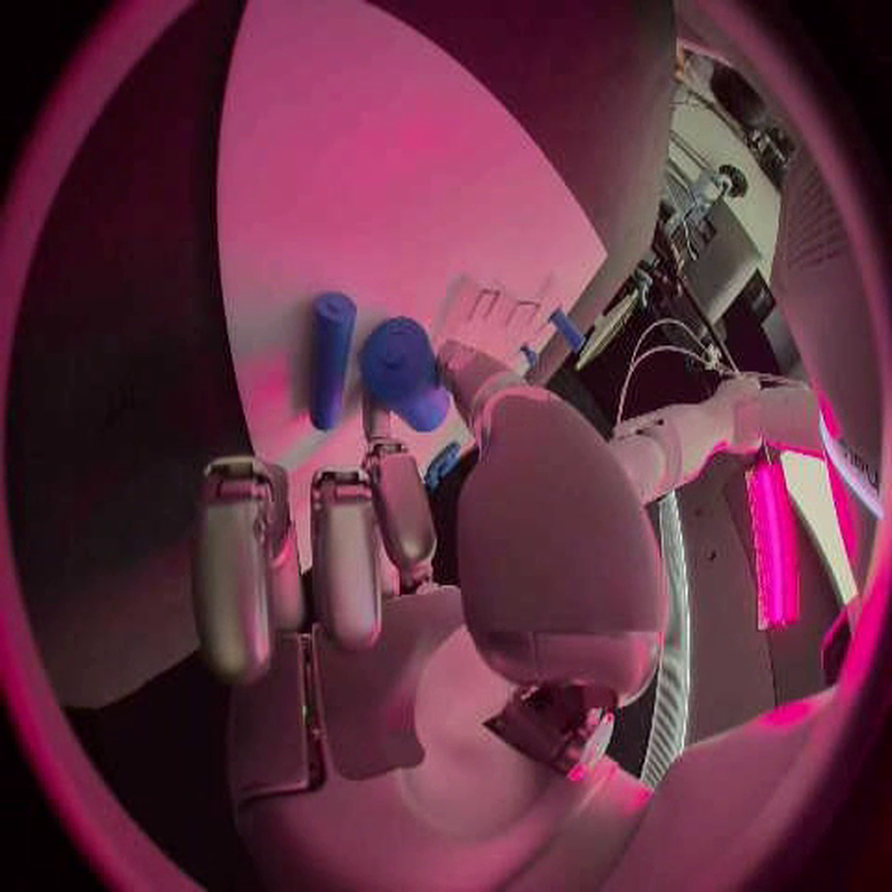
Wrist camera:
[request] Length of the blue cylinder at (331, 359) (longest side)?
[reply] 49 millimetres
[request] How far off is the blue cylinder at (331, 359) from whoever took this picture?
[reply] 82 millimetres
